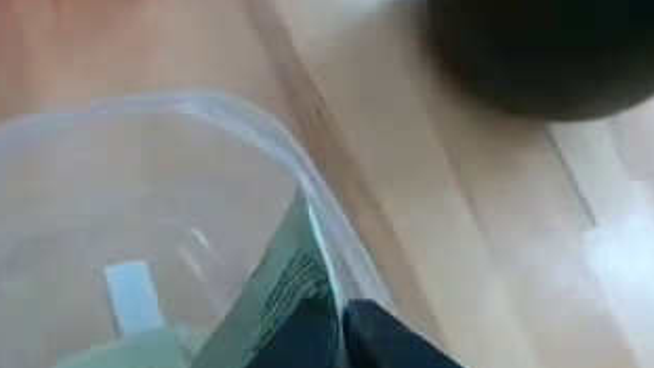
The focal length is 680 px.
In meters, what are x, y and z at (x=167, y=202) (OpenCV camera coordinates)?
(-0.047, 0.006, 0.199)

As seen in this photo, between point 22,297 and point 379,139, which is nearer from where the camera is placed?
point 22,297

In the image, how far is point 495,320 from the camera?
23.1 cm

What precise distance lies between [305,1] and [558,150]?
115 millimetres

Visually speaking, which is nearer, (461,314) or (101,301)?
(101,301)

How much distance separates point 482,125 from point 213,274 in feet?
0.41

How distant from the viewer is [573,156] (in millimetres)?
282

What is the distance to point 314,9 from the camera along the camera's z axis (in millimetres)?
256

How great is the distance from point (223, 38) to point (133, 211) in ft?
0.24

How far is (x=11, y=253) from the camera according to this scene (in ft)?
0.57

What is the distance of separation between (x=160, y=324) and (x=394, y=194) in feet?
0.30

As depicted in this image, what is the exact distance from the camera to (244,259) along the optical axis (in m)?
0.20

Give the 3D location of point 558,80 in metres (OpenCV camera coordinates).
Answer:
(0.076, -0.034, 0.234)

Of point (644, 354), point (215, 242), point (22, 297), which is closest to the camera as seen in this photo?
point (22, 297)

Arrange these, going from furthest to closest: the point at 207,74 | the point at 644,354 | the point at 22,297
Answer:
the point at 644,354 → the point at 207,74 → the point at 22,297

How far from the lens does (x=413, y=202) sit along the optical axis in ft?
0.78

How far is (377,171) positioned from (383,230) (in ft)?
0.07

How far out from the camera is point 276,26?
0.24 meters

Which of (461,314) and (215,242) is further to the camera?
(461,314)

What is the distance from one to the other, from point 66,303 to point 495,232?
0.15 metres

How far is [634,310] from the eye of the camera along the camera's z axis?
259 millimetres

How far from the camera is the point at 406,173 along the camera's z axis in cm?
24.2

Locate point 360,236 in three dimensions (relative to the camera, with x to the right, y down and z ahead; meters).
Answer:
(0.011, 0.017, 0.223)
